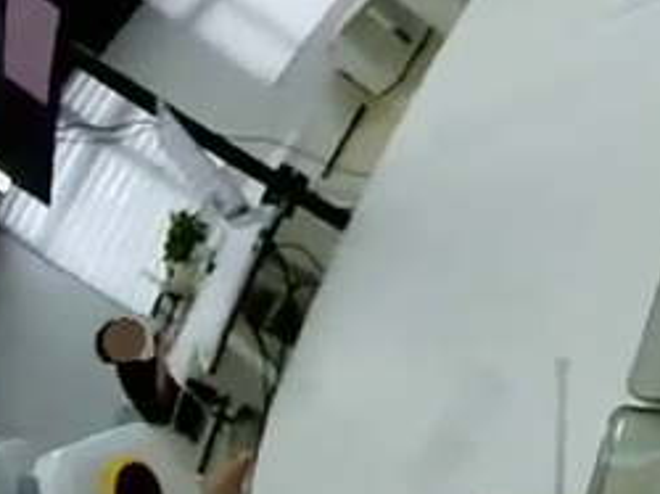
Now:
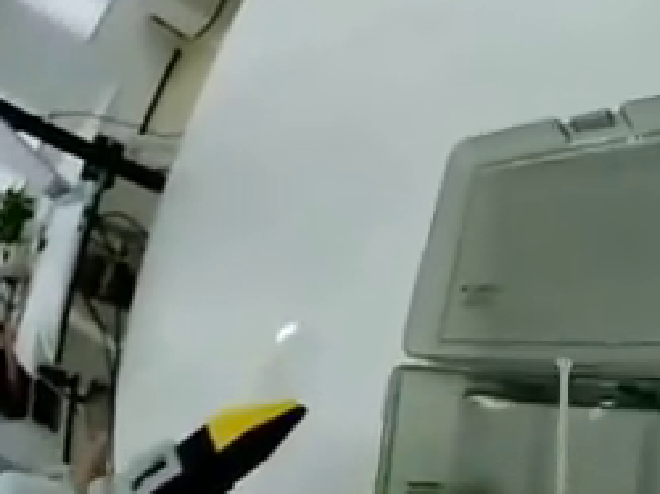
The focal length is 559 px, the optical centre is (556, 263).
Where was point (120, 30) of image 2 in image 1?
[306, 79]
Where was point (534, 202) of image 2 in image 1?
out of view
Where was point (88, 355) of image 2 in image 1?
[244, 379]
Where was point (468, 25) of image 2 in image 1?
out of view
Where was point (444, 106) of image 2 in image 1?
out of view
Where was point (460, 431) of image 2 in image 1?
out of view
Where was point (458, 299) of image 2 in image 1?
out of view
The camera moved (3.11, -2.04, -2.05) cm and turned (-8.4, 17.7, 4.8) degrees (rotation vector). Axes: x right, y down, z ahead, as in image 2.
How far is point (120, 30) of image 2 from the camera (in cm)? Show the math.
In image 1: (306, 79)
Lens distortion: too large to triangulate
Depth ≈ 322.4 cm
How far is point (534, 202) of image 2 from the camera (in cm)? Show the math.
In image 1: out of view, so can't triangulate
Depth ≈ 25.8 cm
